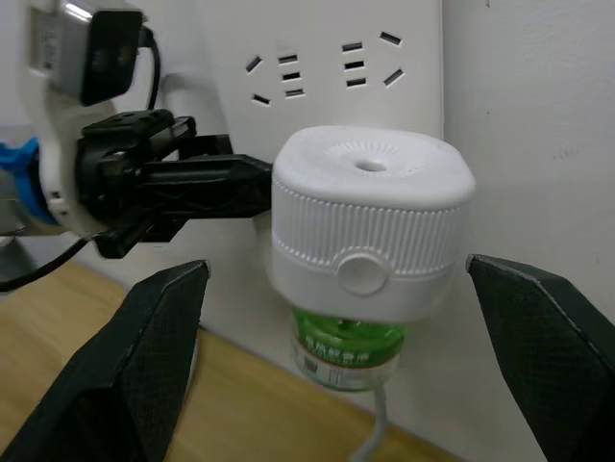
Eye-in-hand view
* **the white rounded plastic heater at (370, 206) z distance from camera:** 9.3 cm
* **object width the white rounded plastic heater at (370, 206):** 5.2 cm
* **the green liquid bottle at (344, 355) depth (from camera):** 14.7 cm
